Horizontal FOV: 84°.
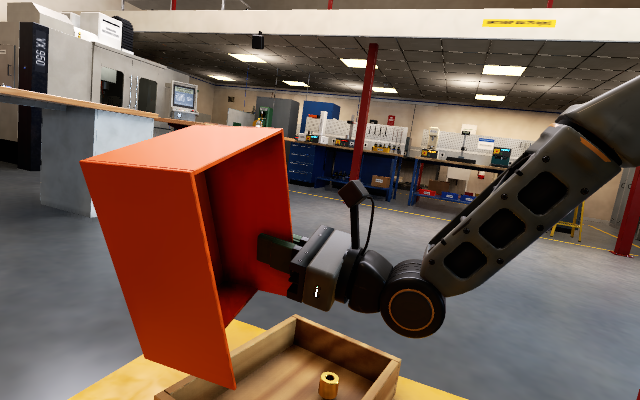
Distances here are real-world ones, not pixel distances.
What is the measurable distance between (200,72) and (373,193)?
6.229 meters

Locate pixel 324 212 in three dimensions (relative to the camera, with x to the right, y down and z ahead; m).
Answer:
(0.058, 0.162, 4.588)

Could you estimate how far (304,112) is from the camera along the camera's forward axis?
783.1 centimetres

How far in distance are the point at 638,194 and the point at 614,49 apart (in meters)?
1.782

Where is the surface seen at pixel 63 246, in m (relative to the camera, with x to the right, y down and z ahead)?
(-1.578, 0.286, 2.177)

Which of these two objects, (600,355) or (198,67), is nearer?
(600,355)

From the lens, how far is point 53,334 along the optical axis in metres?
1.303

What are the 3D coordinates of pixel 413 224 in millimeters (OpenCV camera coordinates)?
(1217, 319, 4608)

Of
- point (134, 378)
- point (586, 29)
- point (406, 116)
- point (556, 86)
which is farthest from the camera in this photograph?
point (406, 116)

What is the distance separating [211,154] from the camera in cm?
30.1

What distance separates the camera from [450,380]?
1.356m

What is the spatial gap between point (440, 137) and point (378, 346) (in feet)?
19.547

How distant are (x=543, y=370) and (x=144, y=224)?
1.792 m

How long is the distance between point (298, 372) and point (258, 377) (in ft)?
0.207

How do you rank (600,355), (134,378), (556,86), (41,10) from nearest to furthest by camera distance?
(134,378) < (600,355) < (41,10) < (556,86)

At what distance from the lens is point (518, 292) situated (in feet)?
8.169

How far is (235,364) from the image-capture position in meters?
0.498

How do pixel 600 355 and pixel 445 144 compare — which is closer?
pixel 600 355

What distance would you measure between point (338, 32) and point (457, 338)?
4620 millimetres

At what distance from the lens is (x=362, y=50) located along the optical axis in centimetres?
574.0

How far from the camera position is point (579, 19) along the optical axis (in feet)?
13.447

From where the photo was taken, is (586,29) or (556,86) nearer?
(586,29)

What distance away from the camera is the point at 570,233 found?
570.0 centimetres
